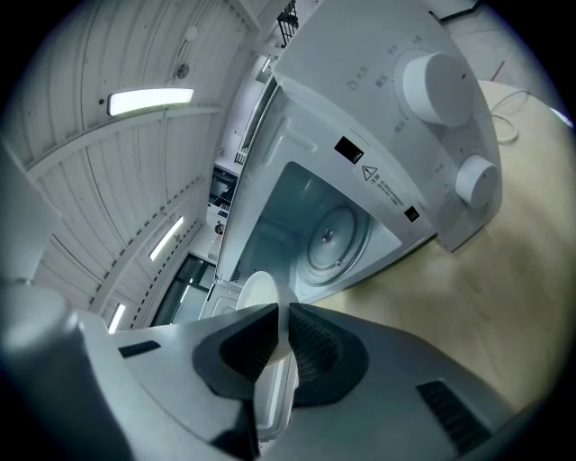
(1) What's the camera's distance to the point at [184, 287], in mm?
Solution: 3384 mm.
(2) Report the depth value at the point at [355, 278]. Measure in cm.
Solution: 22.6 cm.
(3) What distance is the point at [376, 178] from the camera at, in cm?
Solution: 10.3 cm.
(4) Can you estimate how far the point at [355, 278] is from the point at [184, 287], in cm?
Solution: 466.5 cm.
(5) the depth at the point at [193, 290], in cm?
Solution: 348.2 cm.
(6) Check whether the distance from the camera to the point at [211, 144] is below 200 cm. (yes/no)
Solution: No.
